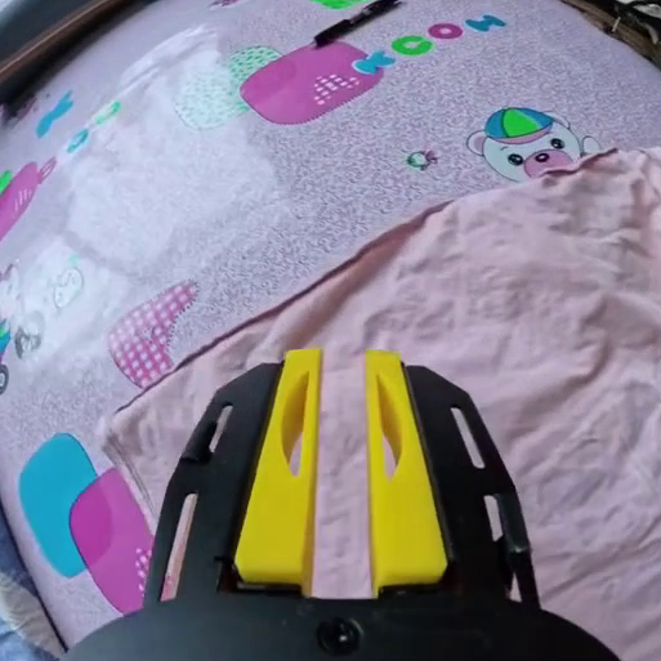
How far is pixel 610,126 from me, looking through this camera?
11.2 in

What's the z-distance of pixel 499,356 from the camera?
9.9 in

Is pixel 660,514 in front of pixel 503,50, as seen from the camera? (yes/no)
yes

Pixel 472,353 and pixel 425,172: which one is nearer to the camera?
pixel 472,353

What's the depth to pixel 334,401?
10.6 in

